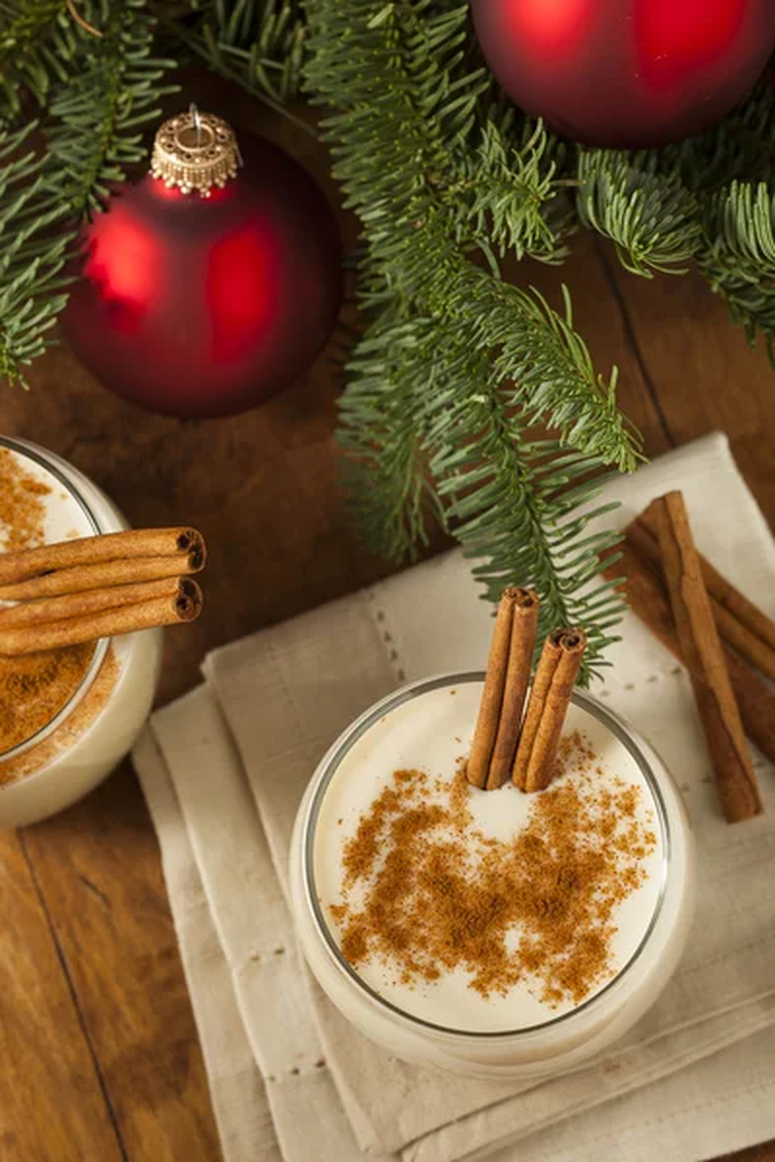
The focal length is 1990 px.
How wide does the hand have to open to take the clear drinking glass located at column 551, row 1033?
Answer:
9.4 centimetres
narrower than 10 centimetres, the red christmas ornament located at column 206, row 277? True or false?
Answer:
True
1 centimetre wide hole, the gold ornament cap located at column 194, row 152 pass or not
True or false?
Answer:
False
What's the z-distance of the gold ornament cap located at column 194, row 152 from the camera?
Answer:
49.6 centimetres
